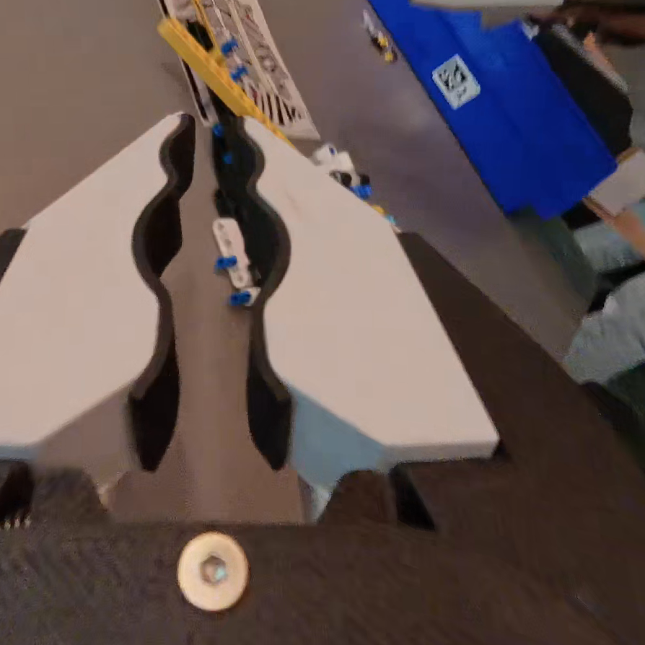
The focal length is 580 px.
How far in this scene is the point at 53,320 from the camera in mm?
76

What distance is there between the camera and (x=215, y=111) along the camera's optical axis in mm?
283

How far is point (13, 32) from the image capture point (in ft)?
0.65

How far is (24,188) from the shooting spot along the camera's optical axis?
183 millimetres

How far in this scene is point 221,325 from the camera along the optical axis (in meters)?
0.24

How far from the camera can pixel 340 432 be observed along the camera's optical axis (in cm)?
7.3

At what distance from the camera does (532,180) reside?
21.83 inches

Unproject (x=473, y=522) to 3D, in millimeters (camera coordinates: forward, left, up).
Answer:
(68, -14, -18)

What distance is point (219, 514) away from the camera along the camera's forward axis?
211 millimetres

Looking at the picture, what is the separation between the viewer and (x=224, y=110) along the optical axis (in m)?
0.27
